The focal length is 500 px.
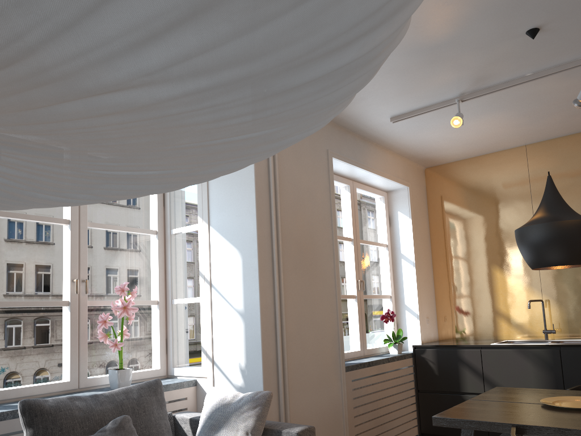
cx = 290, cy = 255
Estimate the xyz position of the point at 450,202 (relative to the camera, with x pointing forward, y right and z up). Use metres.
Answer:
(5.41, 1.73, 0.57)

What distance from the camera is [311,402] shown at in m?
3.52

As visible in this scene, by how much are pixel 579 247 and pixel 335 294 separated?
1.79 meters

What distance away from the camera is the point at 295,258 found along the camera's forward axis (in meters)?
3.57

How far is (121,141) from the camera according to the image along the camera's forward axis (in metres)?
0.65

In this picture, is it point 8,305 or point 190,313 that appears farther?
point 190,313

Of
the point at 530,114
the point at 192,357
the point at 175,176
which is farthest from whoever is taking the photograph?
the point at 192,357

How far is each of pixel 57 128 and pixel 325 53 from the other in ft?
1.05

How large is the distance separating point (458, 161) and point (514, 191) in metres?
0.68

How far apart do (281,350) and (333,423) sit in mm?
849

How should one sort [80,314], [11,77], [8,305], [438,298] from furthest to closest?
[438,298], [80,314], [8,305], [11,77]

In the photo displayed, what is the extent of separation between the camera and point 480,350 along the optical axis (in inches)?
174

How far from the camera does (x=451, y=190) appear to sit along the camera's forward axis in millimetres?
5407

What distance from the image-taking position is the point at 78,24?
0.41m

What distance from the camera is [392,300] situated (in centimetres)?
517

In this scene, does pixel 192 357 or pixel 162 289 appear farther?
pixel 192 357

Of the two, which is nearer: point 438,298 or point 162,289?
point 162,289

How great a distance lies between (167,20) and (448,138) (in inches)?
182

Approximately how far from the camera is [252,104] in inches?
24.4

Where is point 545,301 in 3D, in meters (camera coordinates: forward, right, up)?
(4.77, 2.42, -0.44)

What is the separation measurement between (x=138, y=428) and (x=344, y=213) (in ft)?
82.5

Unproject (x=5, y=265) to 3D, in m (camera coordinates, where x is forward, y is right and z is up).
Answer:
(46.80, -26.54, -0.95)

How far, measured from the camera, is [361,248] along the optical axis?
53.1m
